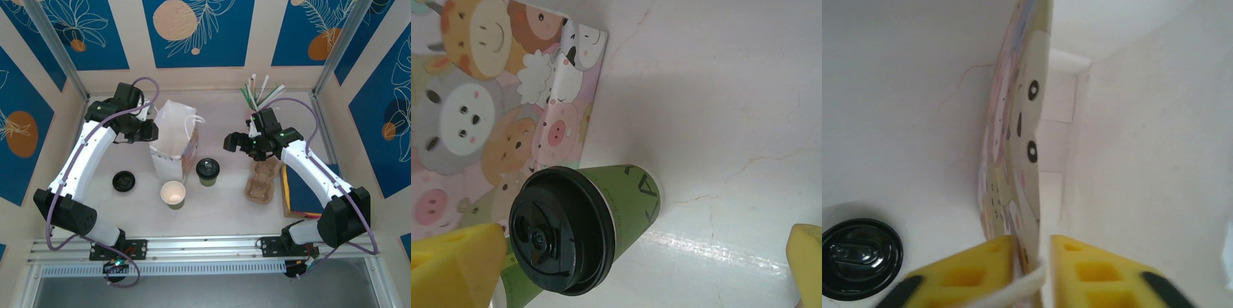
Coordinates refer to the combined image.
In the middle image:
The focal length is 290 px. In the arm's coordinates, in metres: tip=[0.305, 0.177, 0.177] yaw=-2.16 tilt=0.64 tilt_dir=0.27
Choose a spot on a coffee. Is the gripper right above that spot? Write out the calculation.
Coffee: at (582, 224)
Where the gripper would land: (744, 166)
Error right in the picture ≈ -0.072 m
Error up in the picture ≈ -0.024 m
Picture right, in the arm's axes = (cos(yaw), sin(yaw)) = (cos(-2.16), sin(-2.16)) = (-0.556, -0.831)
Picture up, in the arm's axes = (-sin(yaw), cos(yaw)) = (0.831, -0.556)
Move = error right × picture right + error up × picture up = -0.072 × (-0.556, -0.831) + (-0.024) × (0.831, -0.556) = (0.020, 0.073) m
Goal = tip + move = (0.305, 0.177) + (0.020, 0.073) = (0.325, 0.250) m
Distance to move = √(0.020² + 0.073²) = 0.076 m
Lined up (within 0.02 m)? 0.076 ≥ 0.02, so no
